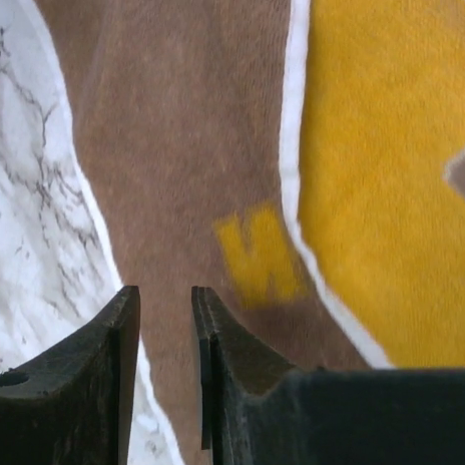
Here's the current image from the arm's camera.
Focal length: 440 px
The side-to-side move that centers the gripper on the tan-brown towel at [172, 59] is 0.002 m to the right.
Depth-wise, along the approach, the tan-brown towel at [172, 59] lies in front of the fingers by 0.087 m.
